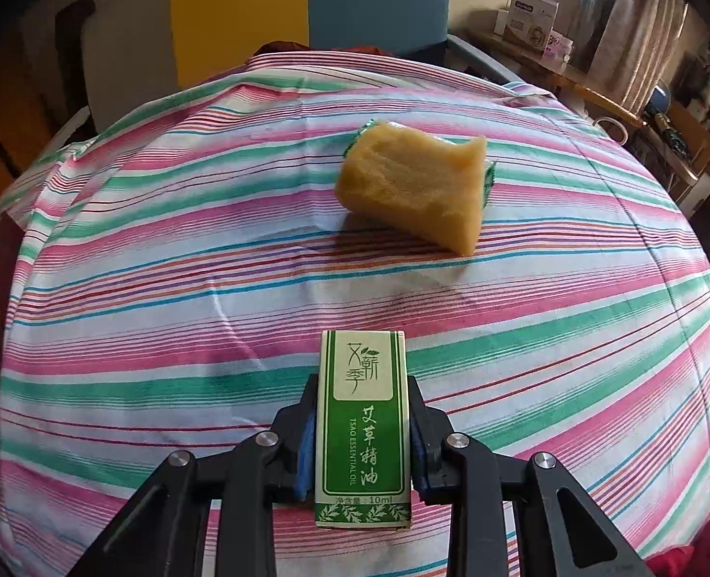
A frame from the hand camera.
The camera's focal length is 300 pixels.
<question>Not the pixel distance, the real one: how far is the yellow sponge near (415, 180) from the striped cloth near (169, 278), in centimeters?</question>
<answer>Approximately 14.5 cm.</answer>
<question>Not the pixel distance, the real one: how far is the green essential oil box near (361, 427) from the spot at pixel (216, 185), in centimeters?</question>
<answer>Approximately 18.8 cm.</answer>
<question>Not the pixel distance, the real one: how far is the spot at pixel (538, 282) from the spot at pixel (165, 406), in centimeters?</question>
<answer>Approximately 21.7 cm.</answer>
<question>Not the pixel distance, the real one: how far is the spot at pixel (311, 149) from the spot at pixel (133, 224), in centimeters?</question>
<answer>Approximately 14.8 cm.</answer>
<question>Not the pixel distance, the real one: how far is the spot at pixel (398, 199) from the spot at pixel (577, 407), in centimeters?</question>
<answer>Approximately 14.4 cm.</answer>
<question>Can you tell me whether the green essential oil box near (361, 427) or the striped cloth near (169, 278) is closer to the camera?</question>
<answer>It's the green essential oil box.</answer>
